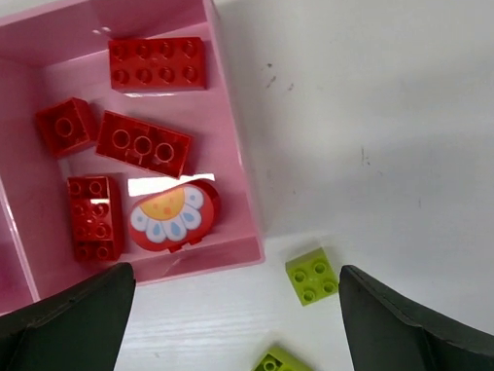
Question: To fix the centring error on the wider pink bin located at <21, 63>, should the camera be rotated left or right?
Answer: left

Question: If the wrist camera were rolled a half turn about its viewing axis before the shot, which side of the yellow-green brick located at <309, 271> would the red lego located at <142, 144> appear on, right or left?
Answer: right

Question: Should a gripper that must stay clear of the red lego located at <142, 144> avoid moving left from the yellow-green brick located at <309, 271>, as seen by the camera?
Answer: yes

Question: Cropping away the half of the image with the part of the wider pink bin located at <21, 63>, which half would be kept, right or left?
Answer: right

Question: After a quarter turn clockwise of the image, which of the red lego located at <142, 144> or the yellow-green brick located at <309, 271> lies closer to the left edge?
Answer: the yellow-green brick

